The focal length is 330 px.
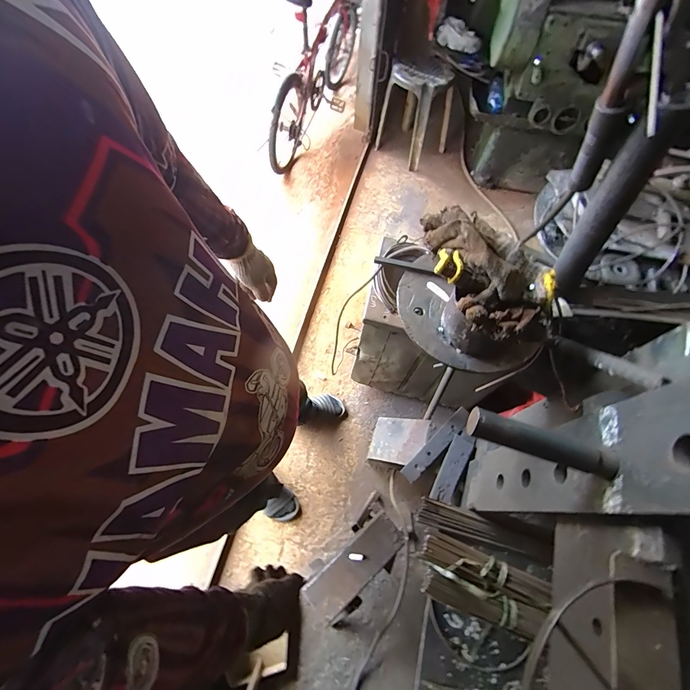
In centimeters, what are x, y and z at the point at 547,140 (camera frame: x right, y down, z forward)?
(104.5, -105.4, 171.6)

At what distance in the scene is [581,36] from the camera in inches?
53.93

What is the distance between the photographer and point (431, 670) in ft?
2.222

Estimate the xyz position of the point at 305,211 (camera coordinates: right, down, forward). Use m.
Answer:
(-0.223, -0.751, 1.871)

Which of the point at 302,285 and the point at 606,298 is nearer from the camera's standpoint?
the point at 606,298

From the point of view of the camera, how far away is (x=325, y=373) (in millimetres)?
1402

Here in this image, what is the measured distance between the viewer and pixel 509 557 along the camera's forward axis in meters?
0.787

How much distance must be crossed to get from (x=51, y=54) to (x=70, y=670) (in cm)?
34.9

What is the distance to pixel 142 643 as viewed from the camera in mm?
283

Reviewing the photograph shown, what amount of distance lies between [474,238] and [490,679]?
0.871 meters

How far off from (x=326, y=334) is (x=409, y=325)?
0.965 m

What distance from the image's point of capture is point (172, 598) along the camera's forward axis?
1.139 feet

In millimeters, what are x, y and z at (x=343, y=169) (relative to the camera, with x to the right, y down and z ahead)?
(-12, -1086, 2063)

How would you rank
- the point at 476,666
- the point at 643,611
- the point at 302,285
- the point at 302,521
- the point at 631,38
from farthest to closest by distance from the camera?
the point at 302,285 → the point at 302,521 → the point at 476,666 → the point at 631,38 → the point at 643,611

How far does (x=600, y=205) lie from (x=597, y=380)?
298 millimetres

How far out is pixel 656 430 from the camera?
0.336m

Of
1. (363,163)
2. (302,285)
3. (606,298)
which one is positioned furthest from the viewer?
(363,163)

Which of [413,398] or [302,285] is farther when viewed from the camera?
[302,285]

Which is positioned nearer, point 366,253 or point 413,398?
point 413,398

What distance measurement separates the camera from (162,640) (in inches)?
11.80

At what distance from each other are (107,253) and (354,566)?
3.005ft

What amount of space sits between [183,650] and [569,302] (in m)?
0.731

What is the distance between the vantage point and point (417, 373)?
113.8 cm
